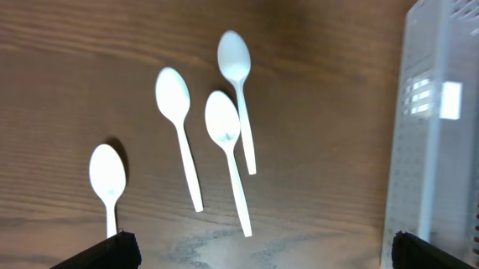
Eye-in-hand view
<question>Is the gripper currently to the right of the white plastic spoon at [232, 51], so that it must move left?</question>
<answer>yes</answer>
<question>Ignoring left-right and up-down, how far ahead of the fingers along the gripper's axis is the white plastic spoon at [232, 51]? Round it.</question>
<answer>26cm from the fingertips.</answer>
